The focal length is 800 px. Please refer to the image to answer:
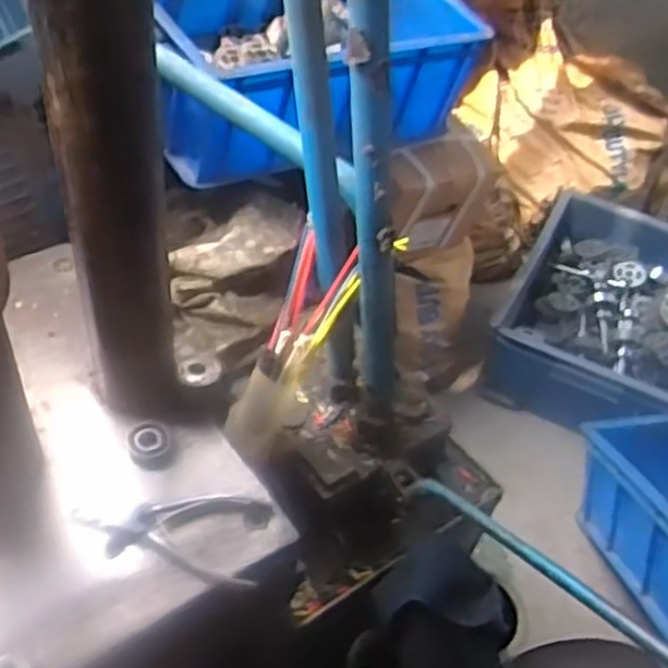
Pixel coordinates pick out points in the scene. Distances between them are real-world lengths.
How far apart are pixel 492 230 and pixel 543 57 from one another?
0.948ft

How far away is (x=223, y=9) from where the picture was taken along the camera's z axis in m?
1.025

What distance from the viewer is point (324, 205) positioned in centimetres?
63.3

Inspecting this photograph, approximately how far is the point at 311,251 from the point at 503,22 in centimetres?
91.5

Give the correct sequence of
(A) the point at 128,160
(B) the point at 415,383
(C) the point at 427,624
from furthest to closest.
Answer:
(B) the point at 415,383, (C) the point at 427,624, (A) the point at 128,160

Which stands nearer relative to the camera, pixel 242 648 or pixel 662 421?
pixel 242 648

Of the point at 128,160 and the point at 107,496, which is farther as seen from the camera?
the point at 107,496

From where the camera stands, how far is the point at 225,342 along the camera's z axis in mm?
784

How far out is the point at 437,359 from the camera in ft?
3.857

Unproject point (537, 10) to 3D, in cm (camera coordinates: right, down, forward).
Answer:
(32.9, -52.2, 137.7)

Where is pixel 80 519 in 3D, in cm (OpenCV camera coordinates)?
(-18.5, 13.5, 56.6)

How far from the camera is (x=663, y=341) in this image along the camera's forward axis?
1199 mm

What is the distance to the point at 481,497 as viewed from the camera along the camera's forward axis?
83.4 cm

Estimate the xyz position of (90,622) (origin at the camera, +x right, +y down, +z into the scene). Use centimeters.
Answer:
(-15.3, 18.2, 48.7)

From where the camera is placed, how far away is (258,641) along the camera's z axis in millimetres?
816

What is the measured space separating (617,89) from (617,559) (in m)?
0.822

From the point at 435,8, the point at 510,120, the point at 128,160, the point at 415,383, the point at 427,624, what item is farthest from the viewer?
the point at 510,120

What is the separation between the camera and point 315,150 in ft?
1.976

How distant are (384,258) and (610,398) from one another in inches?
24.46

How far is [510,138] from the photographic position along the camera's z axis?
139.1 centimetres

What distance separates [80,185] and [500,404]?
2.776ft

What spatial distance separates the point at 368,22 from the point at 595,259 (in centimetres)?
93.0

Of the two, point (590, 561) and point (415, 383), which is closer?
point (415, 383)
